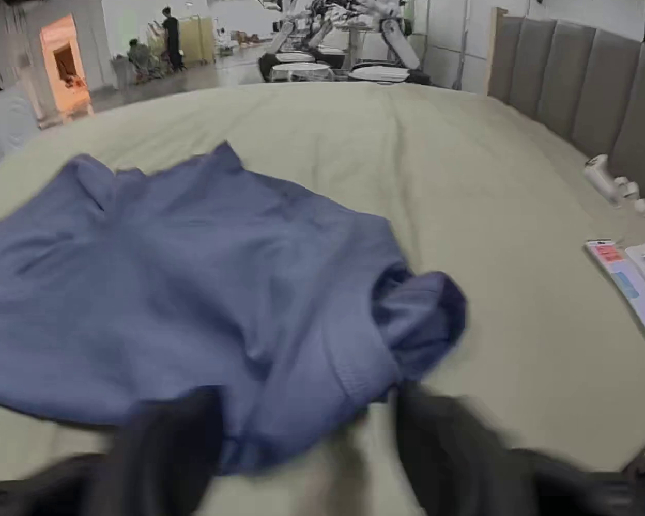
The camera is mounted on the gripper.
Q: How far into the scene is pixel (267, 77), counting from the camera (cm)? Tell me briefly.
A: Around 330.8 cm.
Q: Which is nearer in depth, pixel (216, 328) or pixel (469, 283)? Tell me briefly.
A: pixel (216, 328)
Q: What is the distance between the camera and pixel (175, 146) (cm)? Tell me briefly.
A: 42.8 cm from the camera.
